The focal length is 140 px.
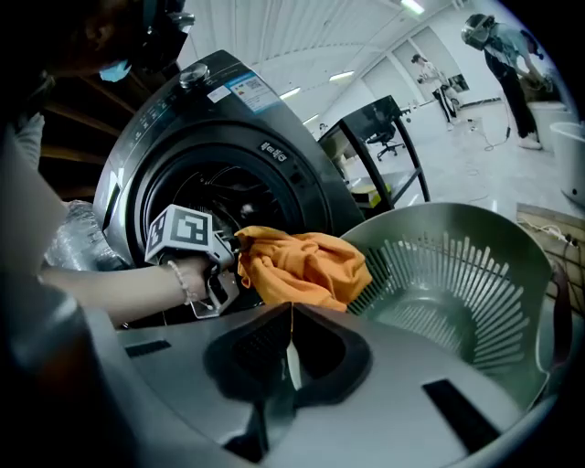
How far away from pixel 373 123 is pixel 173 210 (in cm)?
83.6

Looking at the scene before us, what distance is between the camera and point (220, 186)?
60.7cm

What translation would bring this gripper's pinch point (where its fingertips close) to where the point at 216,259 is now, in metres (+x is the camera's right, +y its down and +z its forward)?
(-0.101, -0.020, 0.068)

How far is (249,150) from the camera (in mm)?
227

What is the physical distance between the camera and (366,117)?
0.496 metres

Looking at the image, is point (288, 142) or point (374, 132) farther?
point (374, 132)

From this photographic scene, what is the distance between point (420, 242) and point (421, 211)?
73mm

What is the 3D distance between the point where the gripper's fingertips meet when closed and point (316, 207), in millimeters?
214

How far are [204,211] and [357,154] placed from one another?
81.8cm

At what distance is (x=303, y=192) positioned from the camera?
0.269 meters

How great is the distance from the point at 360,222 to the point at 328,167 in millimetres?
149

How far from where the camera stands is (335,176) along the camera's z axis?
27.2 centimetres

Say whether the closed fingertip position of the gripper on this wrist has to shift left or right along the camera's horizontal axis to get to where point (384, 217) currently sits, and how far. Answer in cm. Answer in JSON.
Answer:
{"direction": "right", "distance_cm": 18.2}

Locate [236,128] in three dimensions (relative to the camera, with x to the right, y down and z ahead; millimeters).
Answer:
(-106, -197, 205)

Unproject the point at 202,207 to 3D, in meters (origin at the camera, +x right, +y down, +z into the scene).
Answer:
(-0.466, -0.139, 0.619)

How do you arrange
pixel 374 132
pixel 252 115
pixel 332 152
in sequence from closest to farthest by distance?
pixel 252 115
pixel 374 132
pixel 332 152

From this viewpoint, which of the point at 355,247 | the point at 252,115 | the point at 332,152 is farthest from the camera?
the point at 332,152

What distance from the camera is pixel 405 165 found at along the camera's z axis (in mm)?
1625

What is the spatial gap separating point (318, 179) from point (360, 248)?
172 mm

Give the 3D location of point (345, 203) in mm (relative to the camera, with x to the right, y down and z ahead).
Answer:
(114, -70, 290)

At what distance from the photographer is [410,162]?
158.1 cm

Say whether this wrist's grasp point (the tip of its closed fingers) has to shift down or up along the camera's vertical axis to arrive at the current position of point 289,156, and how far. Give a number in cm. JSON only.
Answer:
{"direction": "up", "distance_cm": 20.3}

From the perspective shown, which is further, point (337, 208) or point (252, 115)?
point (337, 208)

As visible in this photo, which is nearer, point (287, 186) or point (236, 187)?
point (287, 186)

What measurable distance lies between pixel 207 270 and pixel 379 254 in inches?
13.43

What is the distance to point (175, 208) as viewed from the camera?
149mm

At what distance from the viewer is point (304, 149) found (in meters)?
0.240
